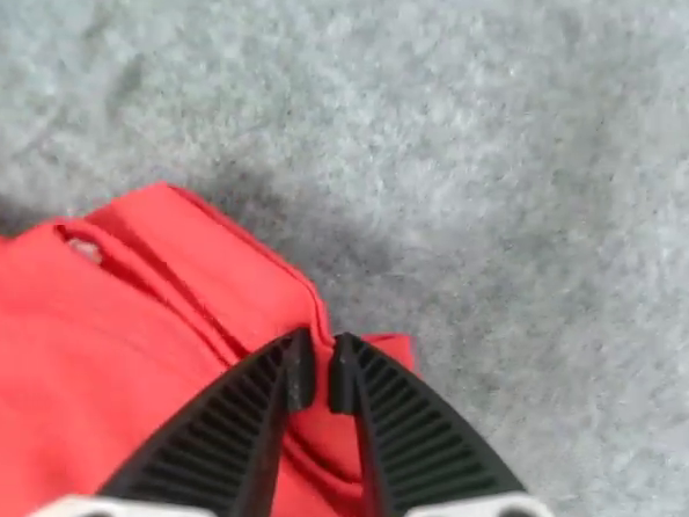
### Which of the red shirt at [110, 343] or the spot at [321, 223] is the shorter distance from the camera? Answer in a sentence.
Of the red shirt at [110, 343] and the spot at [321, 223], the camera is closer to the red shirt at [110, 343].

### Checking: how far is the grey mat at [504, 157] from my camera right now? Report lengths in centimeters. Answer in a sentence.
The range from the camera to the grey mat at [504, 157] is 17.2 cm.

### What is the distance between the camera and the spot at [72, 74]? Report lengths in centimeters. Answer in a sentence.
The spot at [72, 74] lies at roughly 14.3 cm from the camera.

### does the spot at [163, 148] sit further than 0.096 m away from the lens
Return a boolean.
true

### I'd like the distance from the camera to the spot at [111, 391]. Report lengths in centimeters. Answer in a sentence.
From the viewpoint of this photo, the spot at [111, 391] is 14.2 cm away.

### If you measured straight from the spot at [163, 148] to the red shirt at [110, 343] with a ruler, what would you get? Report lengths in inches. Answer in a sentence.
In the real scene, the spot at [163, 148] and the red shirt at [110, 343] are separated by 2.2 in, point to point.

